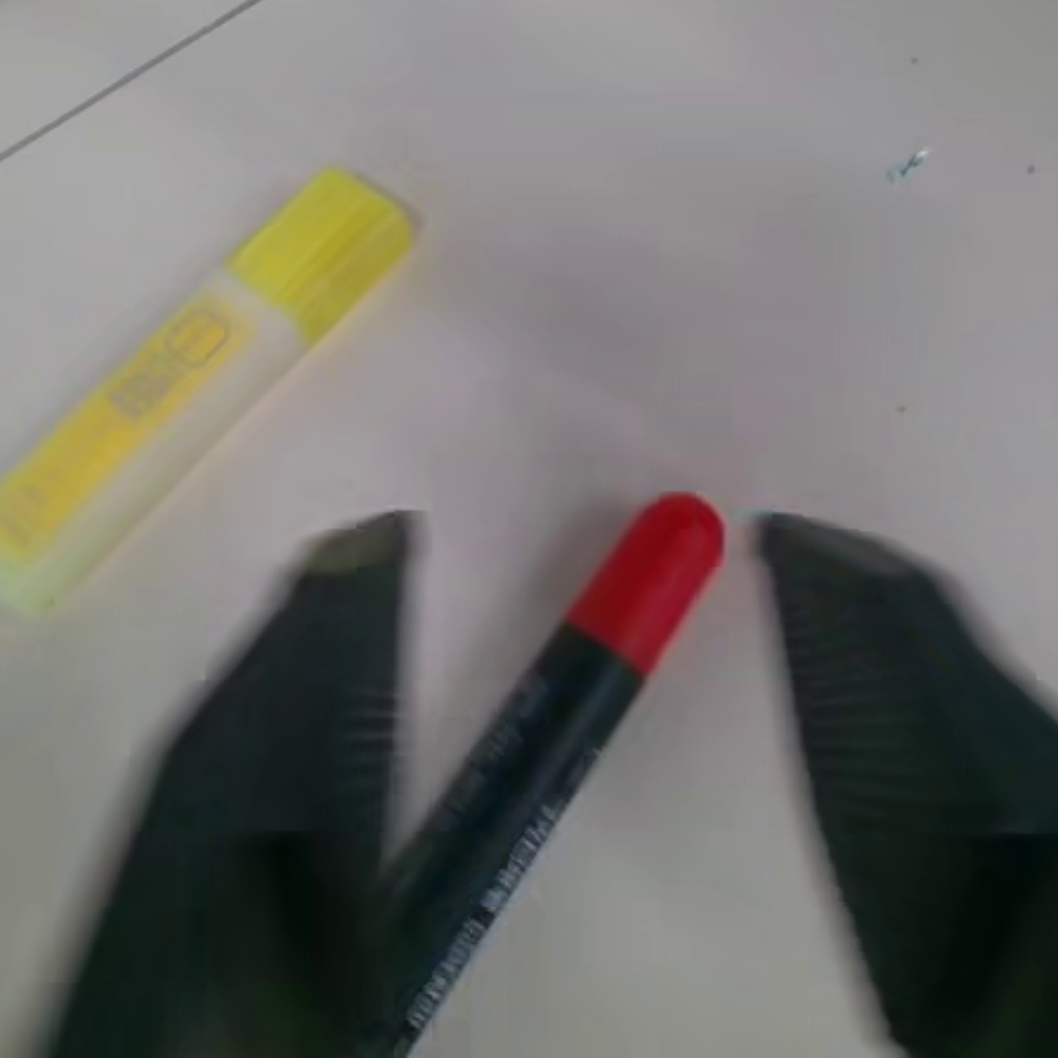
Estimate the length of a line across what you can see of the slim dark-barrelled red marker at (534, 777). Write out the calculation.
Real size ≈ 1.7 cm
Endpoints: (478, 740), (571, 801)
Size in pixels = sqrt((571 - 478)^2 + (801 - 740)^2) = 111 px
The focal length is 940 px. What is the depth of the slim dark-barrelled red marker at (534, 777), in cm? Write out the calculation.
Depth = focal length * real size / size in pixels = 940 * 1.7 / 111 = 14.4 cm
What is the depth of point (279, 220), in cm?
19.4
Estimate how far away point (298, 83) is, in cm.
22.5
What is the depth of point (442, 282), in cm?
19.6
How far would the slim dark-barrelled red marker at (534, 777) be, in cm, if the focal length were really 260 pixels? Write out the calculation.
Depth = focal length * real size / size in pixels = 260 * 1.7 / 111 = 4.0 cm
